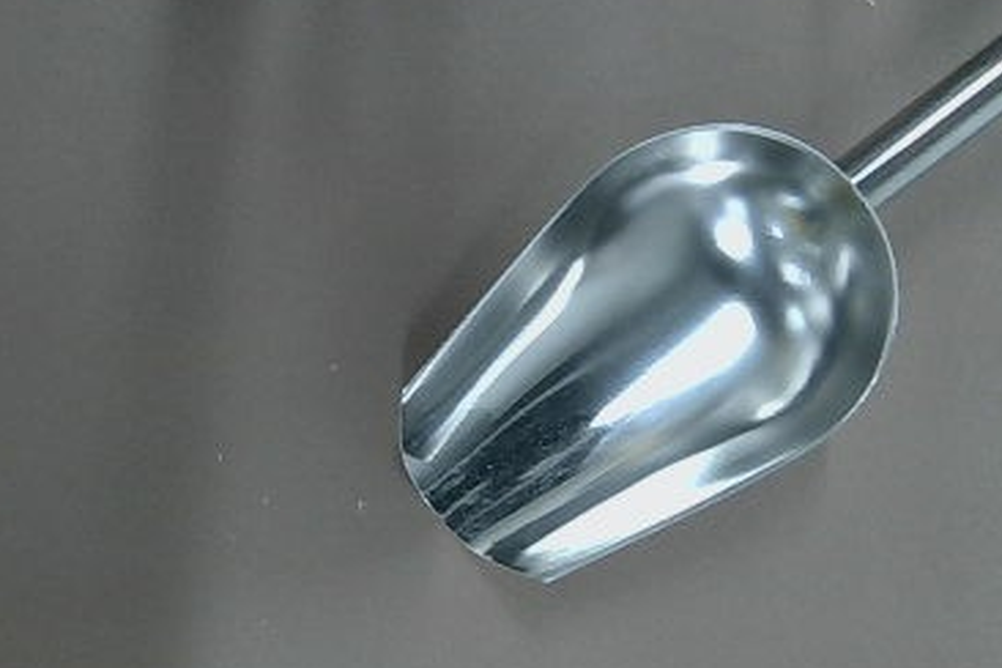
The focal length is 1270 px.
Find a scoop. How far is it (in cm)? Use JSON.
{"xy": [658, 360], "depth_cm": 36.7}
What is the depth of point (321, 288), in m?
0.383
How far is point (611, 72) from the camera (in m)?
0.391
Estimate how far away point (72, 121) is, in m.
0.381
